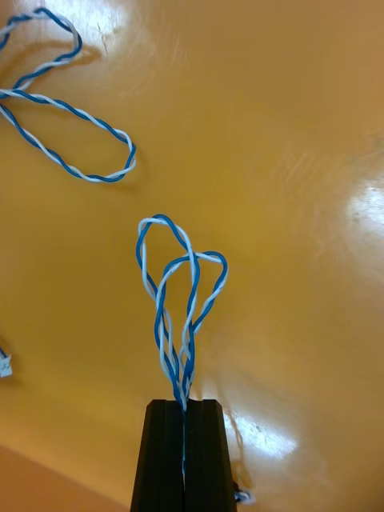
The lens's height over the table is 11.0 centimetres.
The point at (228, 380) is 0.0 centimetres above the table.
